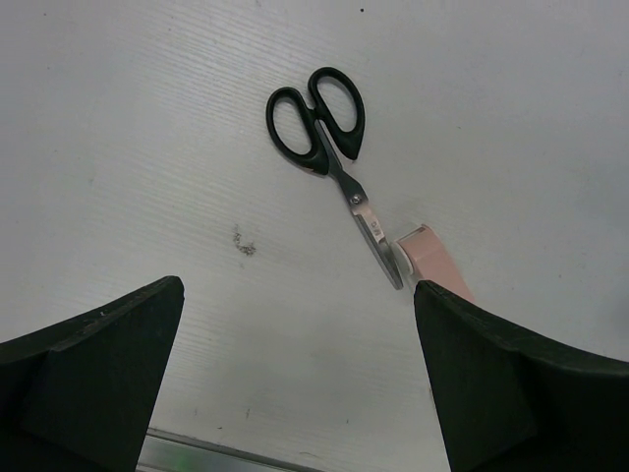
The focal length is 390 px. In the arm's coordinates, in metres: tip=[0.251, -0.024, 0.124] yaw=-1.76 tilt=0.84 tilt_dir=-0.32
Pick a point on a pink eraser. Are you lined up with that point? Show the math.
Pink eraser: pixel (432, 258)
Going straight down, the gripper lands at: (278, 258)
Offset right in the image ≈ 0.095 m
Offset up in the image ≈ 0.003 m
Image right, in the arm's axes = (cos(yaw), sin(yaw)) = (cos(-1.76), sin(-1.76)) = (-0.188, -0.982)
Image up, in the arm's axes = (-sin(yaw), cos(yaw)) = (0.982, -0.188)
Move = offset right × image right + offset up × image up = 0.095 × (-0.188, -0.982) + 0.003 × (0.982, -0.188) = (-0.015, -0.094) m
Goal = tip + move = (0.251, -0.024) + (-0.015, -0.094) = (0.236, -0.118) m
Length of the move = √((-0.015)² + (-0.094)²) = 0.095 m
Lined up (within 0.02 m)? 0.095 ≥ 0.02, so no
